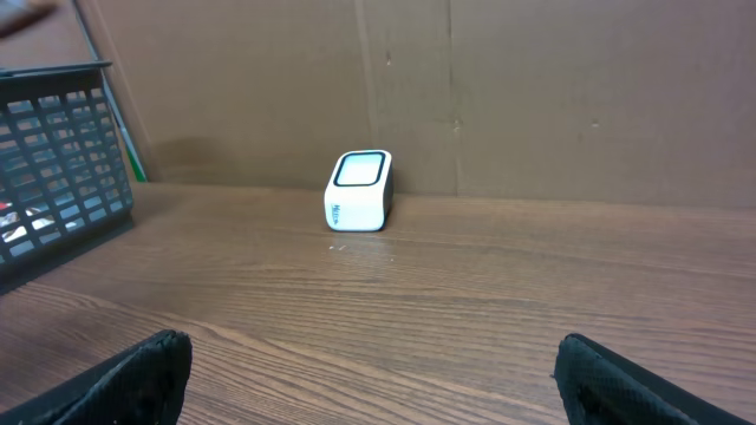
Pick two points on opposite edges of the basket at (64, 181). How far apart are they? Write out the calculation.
Actual size ≈ 26.8 cm
Opposite edges: (66, 66), (66, 246)
Size in the image = 246 − 66 = 180 px
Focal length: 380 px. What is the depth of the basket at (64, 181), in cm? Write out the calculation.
Depth = focal length × actual size ÷ size in the image = 380 × 26.8 ÷ 180 = 56.6 cm
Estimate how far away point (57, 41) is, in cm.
89.1
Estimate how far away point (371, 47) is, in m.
0.595
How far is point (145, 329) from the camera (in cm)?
41.9
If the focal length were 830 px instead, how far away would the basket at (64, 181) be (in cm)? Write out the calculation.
Depth = focal length × actual size ÷ size in the image = 830 × 26.8 ÷ 180 = 123.6 cm
